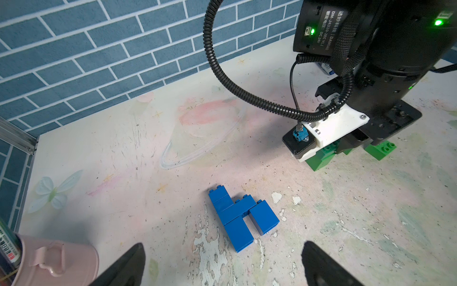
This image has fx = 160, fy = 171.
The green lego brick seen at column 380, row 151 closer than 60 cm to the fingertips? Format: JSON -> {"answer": true}
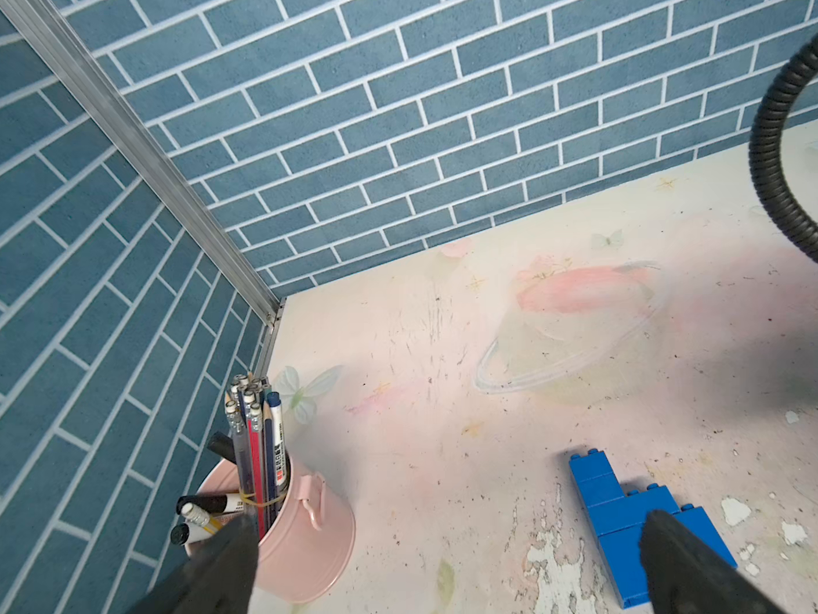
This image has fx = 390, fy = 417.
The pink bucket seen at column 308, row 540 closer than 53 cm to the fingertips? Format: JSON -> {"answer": true}
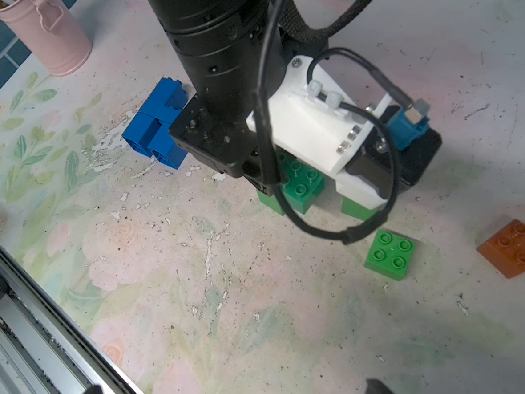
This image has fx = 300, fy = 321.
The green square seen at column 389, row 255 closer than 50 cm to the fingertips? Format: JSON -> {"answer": true}
